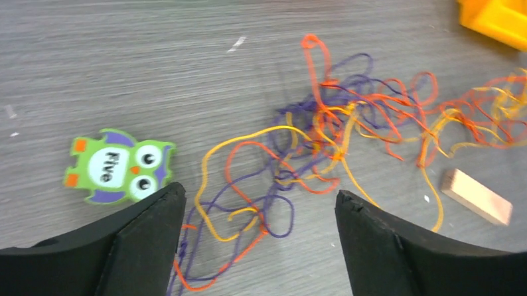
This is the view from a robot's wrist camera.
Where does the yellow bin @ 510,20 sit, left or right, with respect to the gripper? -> Right.
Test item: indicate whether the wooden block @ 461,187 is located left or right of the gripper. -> Right.
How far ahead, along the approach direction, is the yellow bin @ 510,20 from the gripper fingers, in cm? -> ~23.2 cm.
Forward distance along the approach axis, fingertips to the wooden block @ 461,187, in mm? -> ~79 mm.
